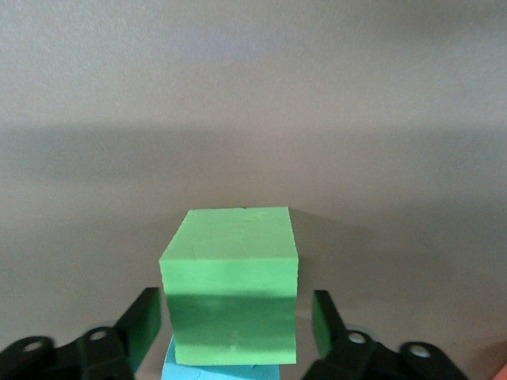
### How big is the green block at (230, 260) along its longest side?
About 78 mm.

### Let's figure out how wide the green block at (230, 260) is.
About 55 mm.

### What's the camera's distance to the green block at (230, 260)?
About 123 mm.

